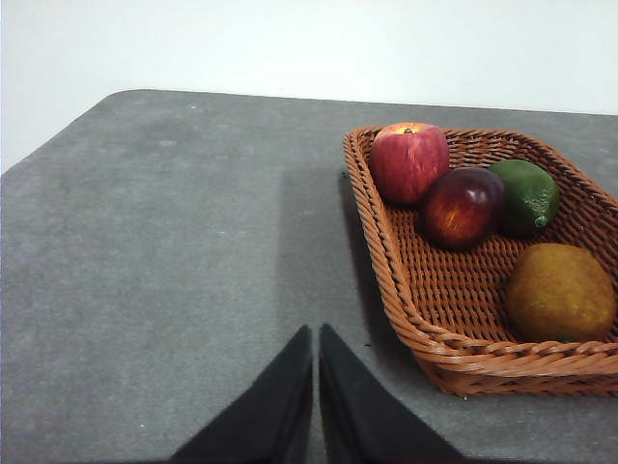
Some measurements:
**what is distance of the basket near (463, 319) to the camera
Give it in centimetres.**
roughly 28.8 cm

**For this image, is the camera closer to the point at (410, 190) or not, when compared with the point at (335, 322)? (Y/N)**
N

